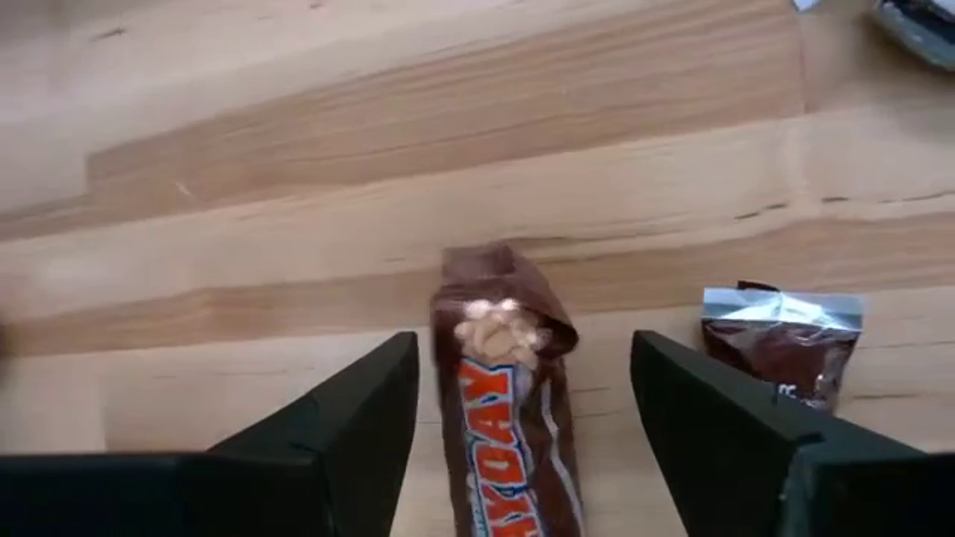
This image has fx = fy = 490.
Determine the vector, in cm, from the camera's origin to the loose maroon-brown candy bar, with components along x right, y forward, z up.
(0.4, 10.0, -2.8)

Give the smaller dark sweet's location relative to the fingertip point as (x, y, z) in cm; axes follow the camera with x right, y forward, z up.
(5.8, 0.2, 0.1)

